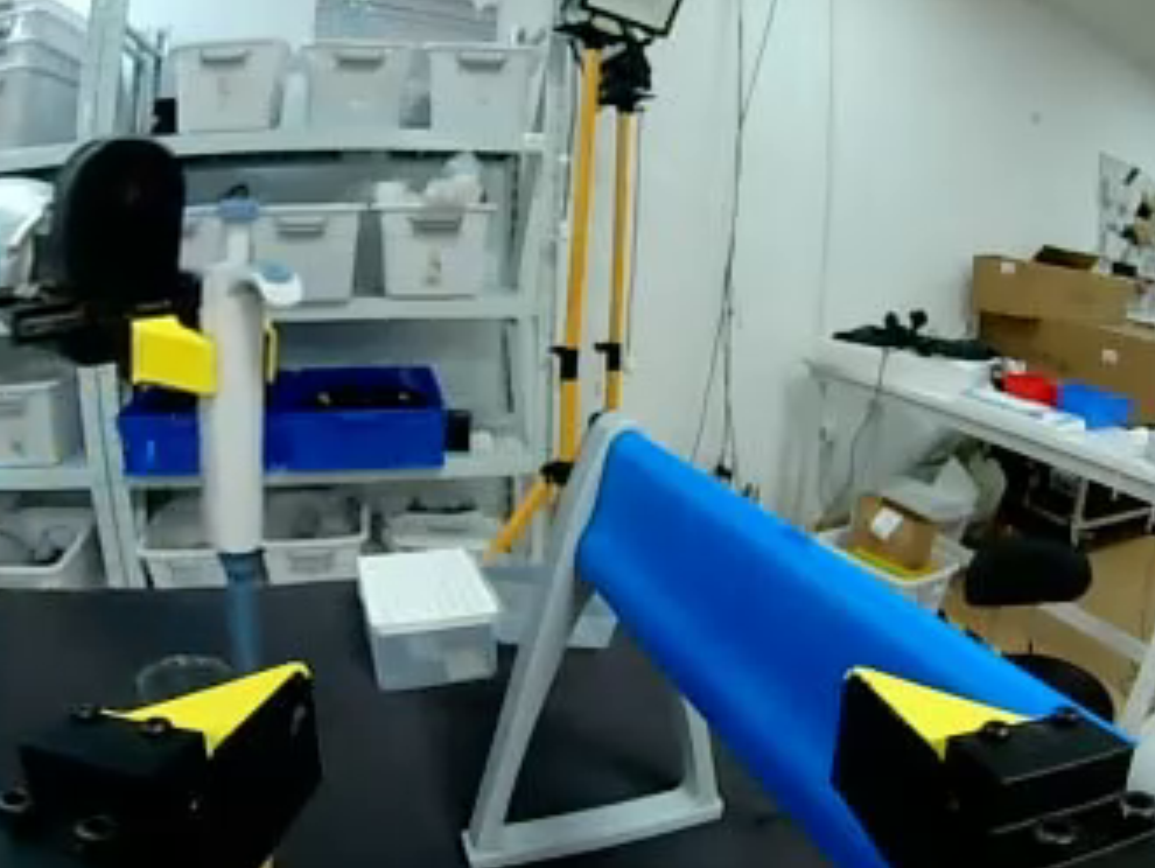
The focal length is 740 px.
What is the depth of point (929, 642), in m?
0.158
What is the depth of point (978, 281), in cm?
285.1
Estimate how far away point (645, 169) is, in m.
2.425
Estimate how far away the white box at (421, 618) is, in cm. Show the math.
True span ~ 10.3 cm
Opposite edges: (370, 626), (498, 608)
Apparent span = sqrt((498 - 370)**2 + (626 - 608)**2) = 129 px
Distance = focal length * true span / apparent span = 740 * 10.3 / 129 = 59.1 cm
